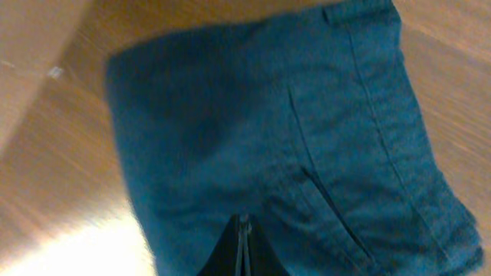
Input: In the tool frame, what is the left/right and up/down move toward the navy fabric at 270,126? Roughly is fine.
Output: right by 3 cm, down by 5 cm
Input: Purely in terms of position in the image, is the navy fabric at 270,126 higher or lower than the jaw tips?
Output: higher
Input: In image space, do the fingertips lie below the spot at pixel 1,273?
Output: no
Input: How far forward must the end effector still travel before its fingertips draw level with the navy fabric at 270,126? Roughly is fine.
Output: 21 cm
